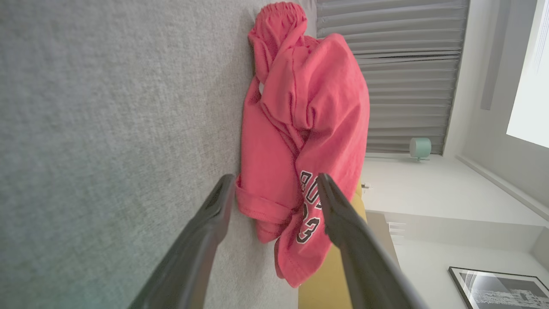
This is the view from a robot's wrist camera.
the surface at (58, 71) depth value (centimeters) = 7.8
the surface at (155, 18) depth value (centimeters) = 12.5
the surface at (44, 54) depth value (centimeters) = 7.3
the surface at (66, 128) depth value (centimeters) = 8.2
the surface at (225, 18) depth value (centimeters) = 20.5
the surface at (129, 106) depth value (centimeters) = 10.9
